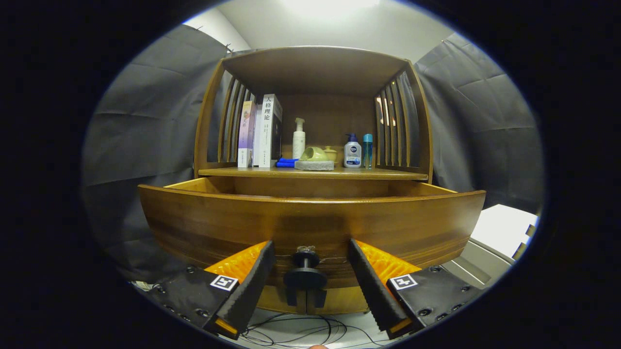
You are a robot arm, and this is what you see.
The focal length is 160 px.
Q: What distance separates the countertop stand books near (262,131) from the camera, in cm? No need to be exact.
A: Depth: 43 centimetres.
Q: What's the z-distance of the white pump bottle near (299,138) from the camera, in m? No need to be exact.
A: 0.52 metres.
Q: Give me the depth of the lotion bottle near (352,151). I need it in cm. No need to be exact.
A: 53 centimetres from the camera.
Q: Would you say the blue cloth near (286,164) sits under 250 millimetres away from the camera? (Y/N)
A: N
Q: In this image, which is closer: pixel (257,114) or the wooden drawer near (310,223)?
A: The wooden drawer near (310,223) is closest.
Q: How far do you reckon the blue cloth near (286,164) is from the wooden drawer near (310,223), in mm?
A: Approximately 348 millimetres.
